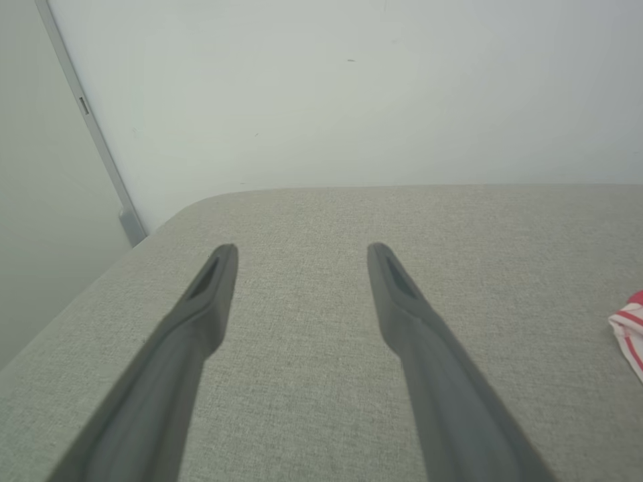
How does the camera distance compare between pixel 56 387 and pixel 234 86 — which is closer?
pixel 56 387

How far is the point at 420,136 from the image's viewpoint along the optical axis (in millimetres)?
614

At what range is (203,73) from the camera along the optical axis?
0.636 metres

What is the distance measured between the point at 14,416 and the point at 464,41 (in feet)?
2.346

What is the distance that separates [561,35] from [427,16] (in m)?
0.208

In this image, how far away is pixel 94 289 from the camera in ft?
1.218

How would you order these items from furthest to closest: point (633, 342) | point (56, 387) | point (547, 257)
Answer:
point (547, 257)
point (56, 387)
point (633, 342)

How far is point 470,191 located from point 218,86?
0.521 metres

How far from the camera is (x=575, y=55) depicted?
1.621ft

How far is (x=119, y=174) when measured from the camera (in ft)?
2.724

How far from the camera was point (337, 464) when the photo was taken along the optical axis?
185 mm

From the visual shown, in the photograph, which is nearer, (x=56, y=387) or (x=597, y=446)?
(x=597, y=446)

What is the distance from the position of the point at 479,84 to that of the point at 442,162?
0.484 feet

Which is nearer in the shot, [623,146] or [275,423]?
[275,423]

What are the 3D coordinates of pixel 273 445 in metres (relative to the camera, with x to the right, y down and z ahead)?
(-0.028, 0.123, 0.197)

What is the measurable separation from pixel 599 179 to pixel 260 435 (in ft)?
2.319

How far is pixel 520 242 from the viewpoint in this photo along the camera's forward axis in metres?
0.316

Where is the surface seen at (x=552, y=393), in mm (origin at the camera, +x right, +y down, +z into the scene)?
(140, 93, 198)

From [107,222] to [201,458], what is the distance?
794mm

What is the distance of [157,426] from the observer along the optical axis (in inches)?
2.49

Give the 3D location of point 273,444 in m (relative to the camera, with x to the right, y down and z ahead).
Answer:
(-0.029, 0.122, 0.198)

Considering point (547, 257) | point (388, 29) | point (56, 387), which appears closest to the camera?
point (56, 387)

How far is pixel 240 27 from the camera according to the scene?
0.576 m
